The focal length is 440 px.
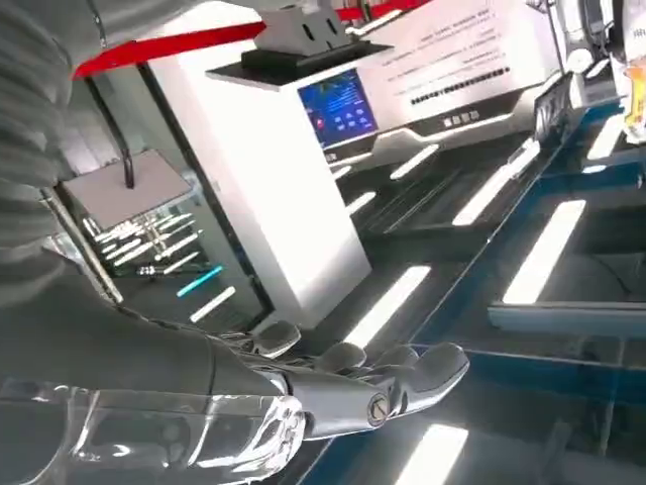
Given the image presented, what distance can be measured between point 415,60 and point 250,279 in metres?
4.390

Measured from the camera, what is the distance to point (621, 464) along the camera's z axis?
1624 mm

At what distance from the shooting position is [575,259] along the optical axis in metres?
2.869

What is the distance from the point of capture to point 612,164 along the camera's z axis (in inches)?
130.68

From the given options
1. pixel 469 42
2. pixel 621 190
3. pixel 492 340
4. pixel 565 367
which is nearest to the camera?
pixel 565 367

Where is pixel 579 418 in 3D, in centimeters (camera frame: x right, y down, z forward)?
(114.6, 78.6, 185.6)

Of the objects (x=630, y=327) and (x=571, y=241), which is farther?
(x=571, y=241)

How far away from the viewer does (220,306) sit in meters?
3.929

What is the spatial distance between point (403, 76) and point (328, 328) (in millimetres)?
4594

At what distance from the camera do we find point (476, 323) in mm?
2612

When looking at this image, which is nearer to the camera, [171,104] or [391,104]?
[171,104]

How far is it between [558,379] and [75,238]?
2629mm

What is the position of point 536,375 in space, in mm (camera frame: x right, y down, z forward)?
(1018, 633, 2004)

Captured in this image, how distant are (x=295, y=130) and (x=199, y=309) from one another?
1739 mm

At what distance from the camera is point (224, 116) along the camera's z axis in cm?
315.7

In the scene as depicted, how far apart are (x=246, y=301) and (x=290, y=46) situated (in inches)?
118.01

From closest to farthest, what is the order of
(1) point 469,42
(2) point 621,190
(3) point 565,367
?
(3) point 565,367
(2) point 621,190
(1) point 469,42

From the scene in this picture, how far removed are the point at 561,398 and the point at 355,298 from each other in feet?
6.230

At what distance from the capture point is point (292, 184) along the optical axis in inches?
136.29

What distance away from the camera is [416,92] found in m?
6.548

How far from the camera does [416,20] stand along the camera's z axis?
6063mm

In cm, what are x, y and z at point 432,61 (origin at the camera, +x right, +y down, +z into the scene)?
(157.6, -259.8, 616.8)

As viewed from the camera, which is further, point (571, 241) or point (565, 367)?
point (571, 241)
